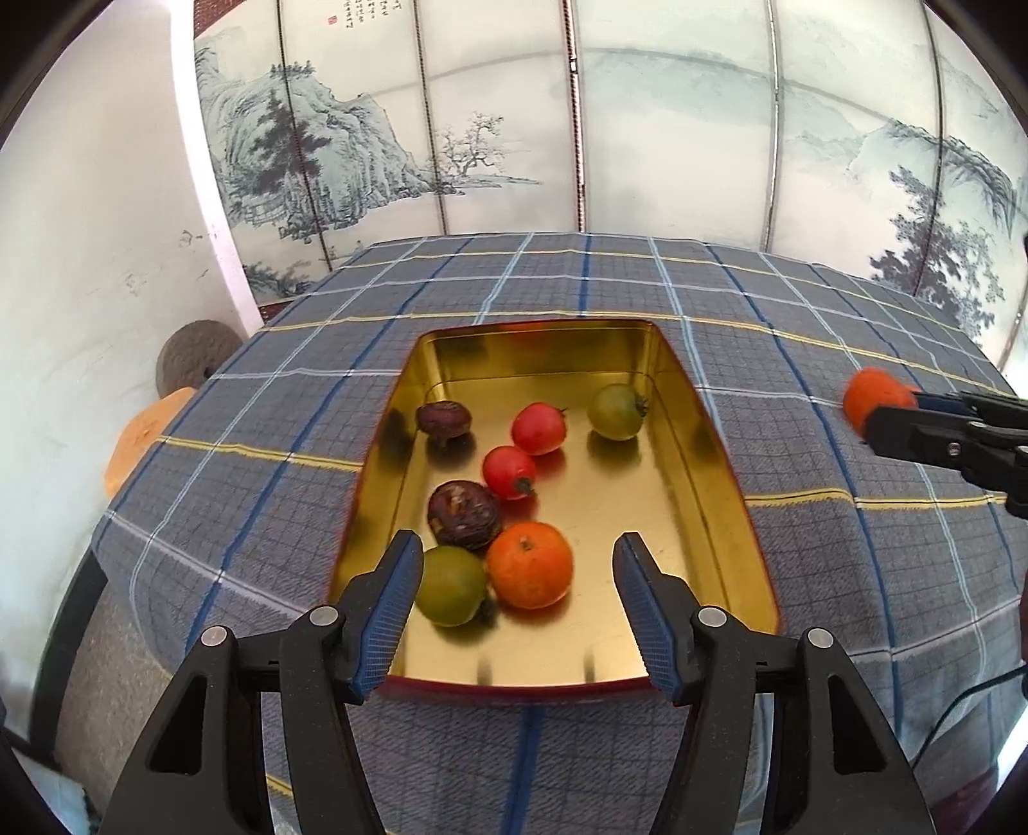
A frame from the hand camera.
the green tomato @ <619, 407> distance from the dark wrinkled fruit @ <462, 509>: 4 inches.
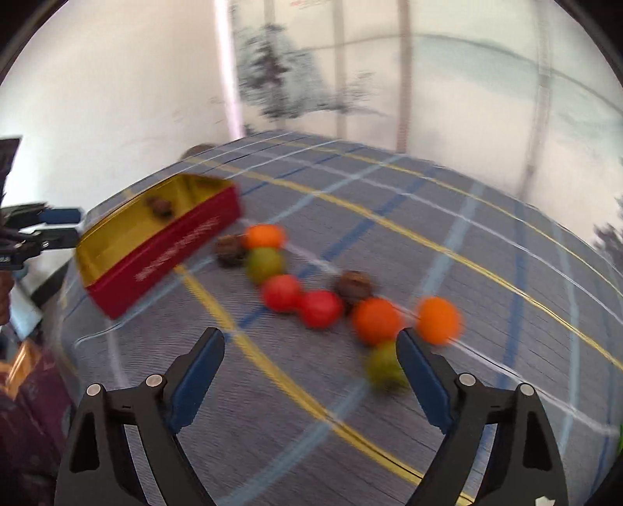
the dark fruit @ <230, 250> distance from the red fruit @ <321, 308>: 5 inches.
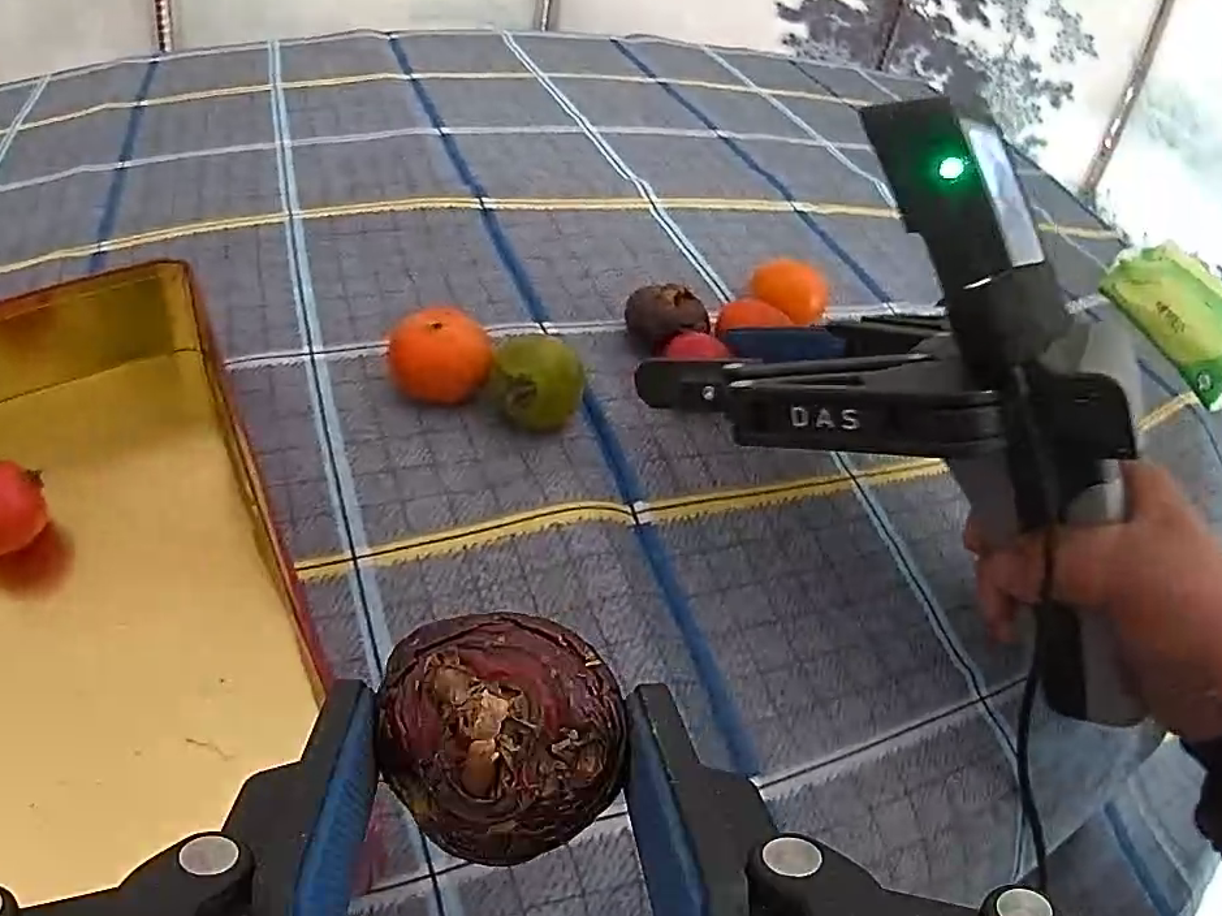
the orange fruit @ <437, 350> distance from the red fruit @ <4, 514>: 7 inches.
